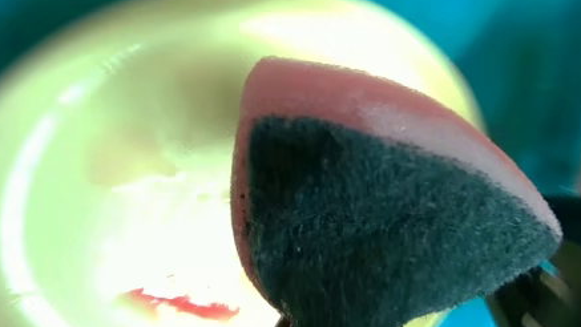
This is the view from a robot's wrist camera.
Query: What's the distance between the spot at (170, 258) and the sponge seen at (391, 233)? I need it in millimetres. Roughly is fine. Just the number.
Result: 109
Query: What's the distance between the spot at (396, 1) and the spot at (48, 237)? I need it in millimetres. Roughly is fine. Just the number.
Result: 140
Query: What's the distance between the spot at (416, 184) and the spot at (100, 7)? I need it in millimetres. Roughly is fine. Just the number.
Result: 102
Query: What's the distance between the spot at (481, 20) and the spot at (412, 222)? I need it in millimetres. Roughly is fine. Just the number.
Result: 113
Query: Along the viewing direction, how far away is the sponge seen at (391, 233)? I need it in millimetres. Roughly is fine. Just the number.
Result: 75
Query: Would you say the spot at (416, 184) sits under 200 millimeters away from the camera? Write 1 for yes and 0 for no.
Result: 1
